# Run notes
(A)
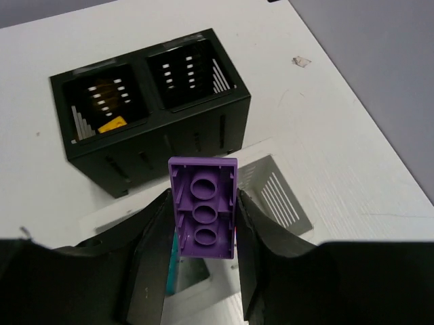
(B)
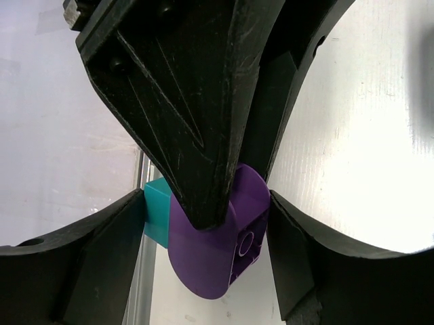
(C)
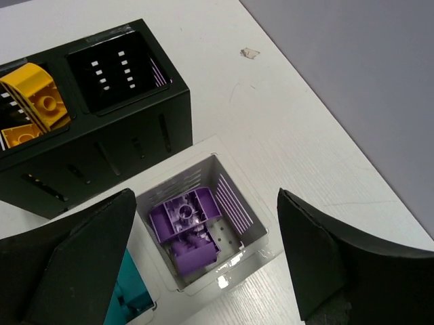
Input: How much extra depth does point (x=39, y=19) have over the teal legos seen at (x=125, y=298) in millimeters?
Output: Something like 232 mm.
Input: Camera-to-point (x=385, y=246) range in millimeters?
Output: 74 mm or so.
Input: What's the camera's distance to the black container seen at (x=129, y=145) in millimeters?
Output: Approximately 263 mm.
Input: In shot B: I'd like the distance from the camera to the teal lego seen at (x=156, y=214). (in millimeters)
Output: Estimated at 136 mm.
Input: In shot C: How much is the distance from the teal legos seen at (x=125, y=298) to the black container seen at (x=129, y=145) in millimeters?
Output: That's roughly 137 mm.
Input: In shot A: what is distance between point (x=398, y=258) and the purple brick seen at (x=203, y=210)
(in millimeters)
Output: 110 mm or so.
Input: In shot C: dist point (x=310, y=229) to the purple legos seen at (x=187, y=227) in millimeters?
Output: They're about 155 mm apart.
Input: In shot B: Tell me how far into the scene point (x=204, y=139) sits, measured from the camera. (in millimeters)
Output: It's about 92 mm away.
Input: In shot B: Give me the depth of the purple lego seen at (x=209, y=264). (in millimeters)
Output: About 122 mm from the camera.
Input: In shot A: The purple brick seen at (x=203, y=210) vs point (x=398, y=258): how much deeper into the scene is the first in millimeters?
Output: Close to 106 mm.
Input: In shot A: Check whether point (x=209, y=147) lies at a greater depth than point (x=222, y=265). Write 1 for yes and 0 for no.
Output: 1
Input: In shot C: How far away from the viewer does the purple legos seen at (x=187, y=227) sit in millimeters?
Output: About 239 mm.
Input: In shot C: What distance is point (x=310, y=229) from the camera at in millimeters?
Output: Close to 100 mm.
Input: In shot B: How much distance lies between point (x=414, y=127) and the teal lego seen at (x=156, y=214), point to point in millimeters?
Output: ~257 mm
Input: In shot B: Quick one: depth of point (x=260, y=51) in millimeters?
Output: It's roughly 79 mm from the lens.
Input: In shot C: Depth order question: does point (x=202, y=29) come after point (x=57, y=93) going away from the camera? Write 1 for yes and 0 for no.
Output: 1
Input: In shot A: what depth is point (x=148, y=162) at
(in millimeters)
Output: Maybe 306 mm.
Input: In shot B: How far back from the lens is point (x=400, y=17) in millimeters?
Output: The camera is 265 mm from point (x=400, y=17).
